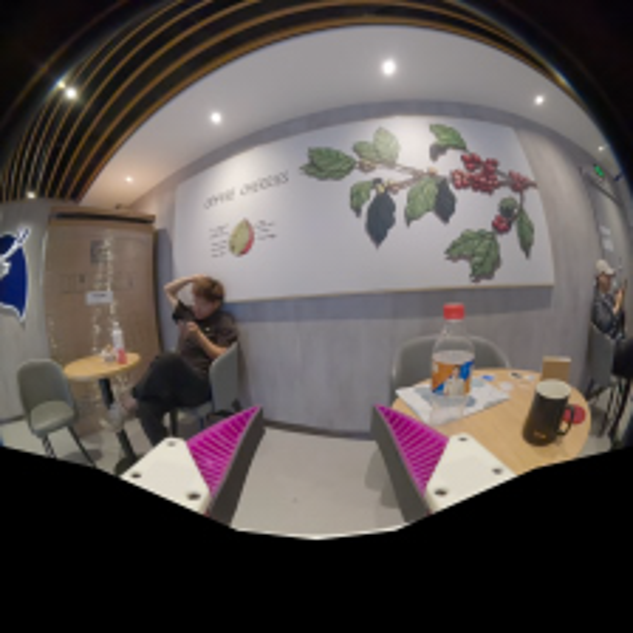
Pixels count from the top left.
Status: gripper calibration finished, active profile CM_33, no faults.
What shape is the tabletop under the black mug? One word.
Round
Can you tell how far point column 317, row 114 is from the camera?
4.5 feet.
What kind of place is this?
It looks like a café with small tables and a coffee plant picture on the wall.
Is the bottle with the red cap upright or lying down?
The bottle is standing upright.
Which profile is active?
Profile CM_33
